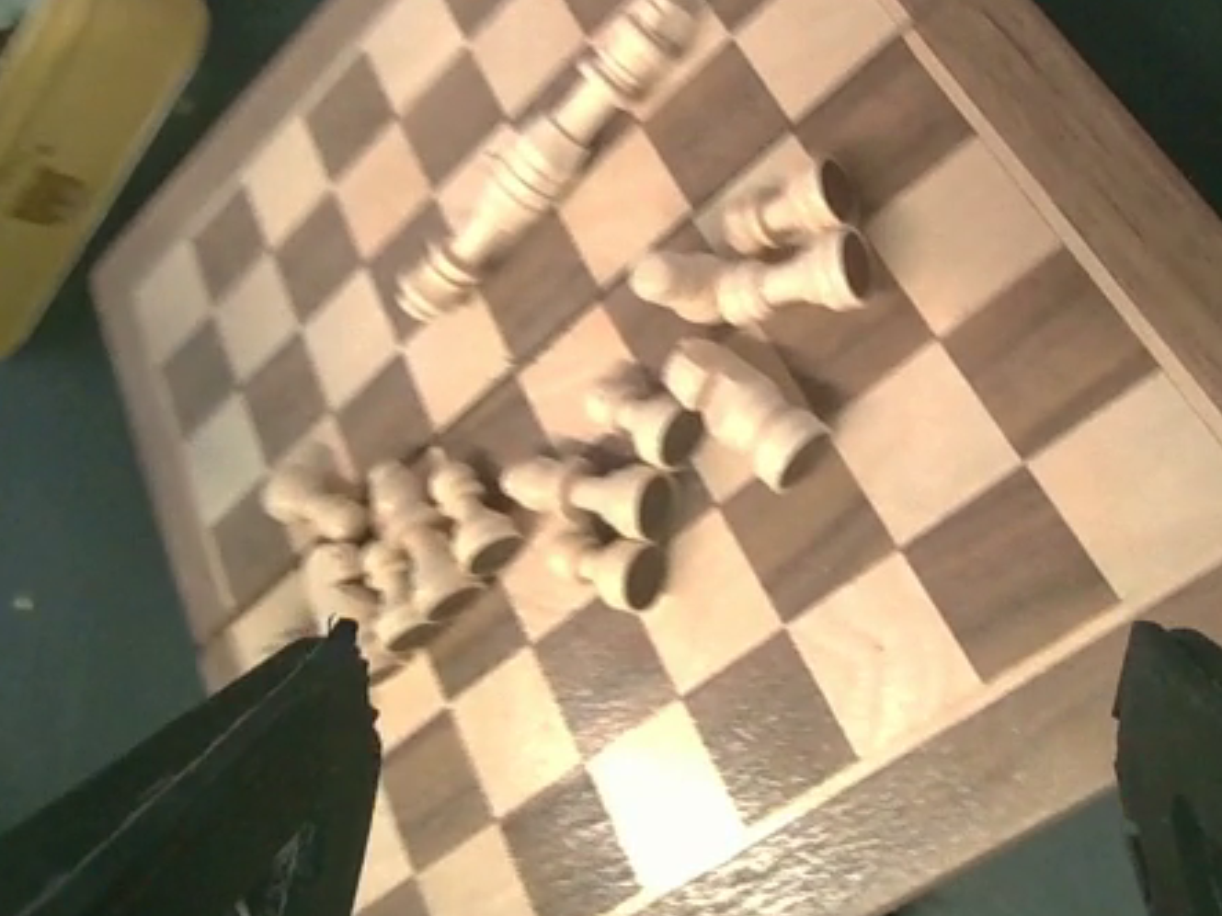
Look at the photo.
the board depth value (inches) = 9.1
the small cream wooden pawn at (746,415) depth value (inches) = 8.8
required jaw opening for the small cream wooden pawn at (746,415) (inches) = 0.6
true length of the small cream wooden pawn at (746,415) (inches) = 1.5
